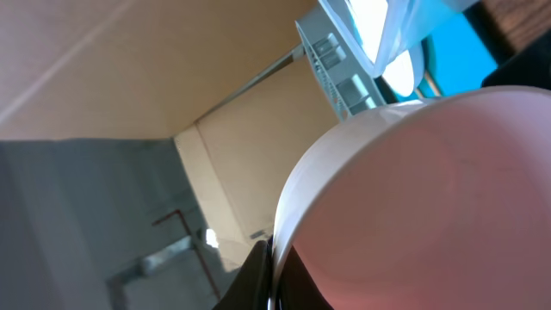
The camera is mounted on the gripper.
> How much distance separates the camera from the surface at [263, 152]? Roughly is fine.
around 1164 millimetres
> distance the surface at [161, 229] and the surface at [151, 201]
Roughly is fine.
around 266 millimetres
> the depth at the surface at [364, 270]? Roughly is fine.
around 137 millimetres
> Where along the depth axis is the surface at [262, 234], counting from the camera? Roughly is fine.
around 1183 millimetres
> How far is the surface at [161, 229] from me, looking through this camera? Roughly is fine.
around 2511 millimetres
